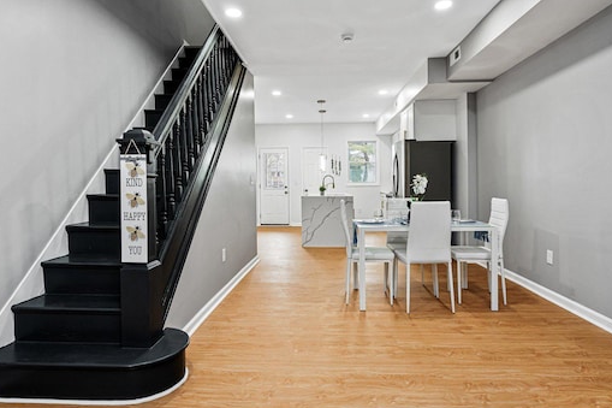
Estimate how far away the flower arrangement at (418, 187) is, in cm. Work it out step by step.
Edges: (422, 173), (415, 199)
True size ~ 27.7 cm
Size in pixels = sqrt((422 - 415)**2 + (199 - 173)**2) = 27 px
Focal length ~ 410 px
Distance from the camera = focal length * true size / size in pixels = 410 * 27.7 / 27 = 420.6 cm
